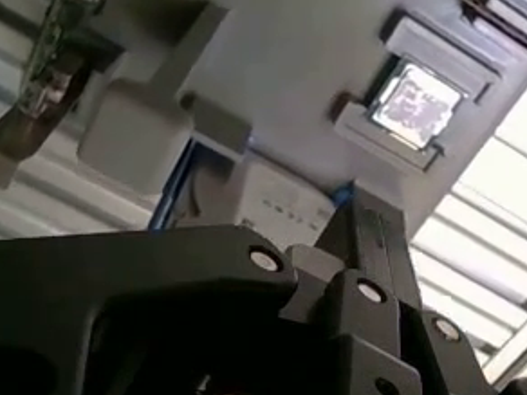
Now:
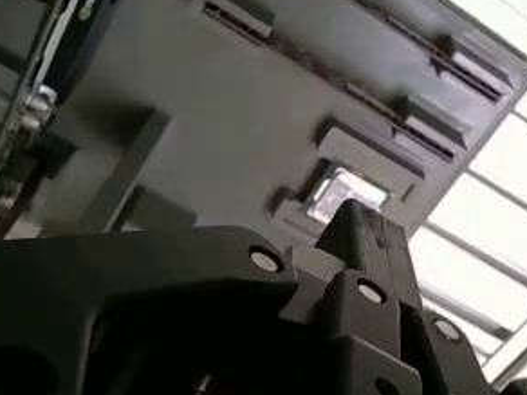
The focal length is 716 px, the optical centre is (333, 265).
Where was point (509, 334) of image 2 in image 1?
out of view
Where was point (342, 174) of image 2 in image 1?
[412, 71]
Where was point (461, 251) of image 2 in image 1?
out of view
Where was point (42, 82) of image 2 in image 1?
out of view
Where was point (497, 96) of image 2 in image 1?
out of view
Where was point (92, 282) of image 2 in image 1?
on the gripper
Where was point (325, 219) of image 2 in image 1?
[392, 123]
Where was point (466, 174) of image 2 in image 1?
out of view
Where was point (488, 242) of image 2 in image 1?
out of view
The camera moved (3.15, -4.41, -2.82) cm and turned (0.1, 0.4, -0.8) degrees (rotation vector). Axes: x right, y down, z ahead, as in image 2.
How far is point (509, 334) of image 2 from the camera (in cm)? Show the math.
In image 1: out of view, so can't triangulate
Depth by eye ≈ 44.3 cm
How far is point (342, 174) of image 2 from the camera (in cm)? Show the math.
In image 1: (412, 71)
Lens distortion: small
With the camera's turn undone = (412, 71) rotated by (-0.1, -0.4, 0.8) degrees = (410, 74)
Disparity in y = 74 − 174 = -100 px
Pixels from centre = 74 − 265 = -191 px
Depth = (focal length × move down − pixels from centre × move ahead) / disparity = (716 × (-4.41) − (-191) × (-2.82)) / (-100) = (-3157.56 − 538.62) / (-100) = -3696.18 / (-100) = 37.0 cm
